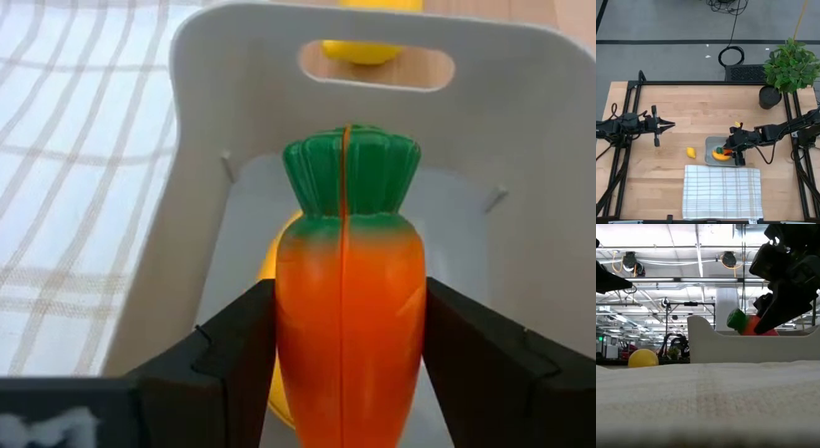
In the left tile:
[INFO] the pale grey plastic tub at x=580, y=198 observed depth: 127 millimeters
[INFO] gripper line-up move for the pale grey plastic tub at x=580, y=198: right 77 millimeters and up 19 millimeters
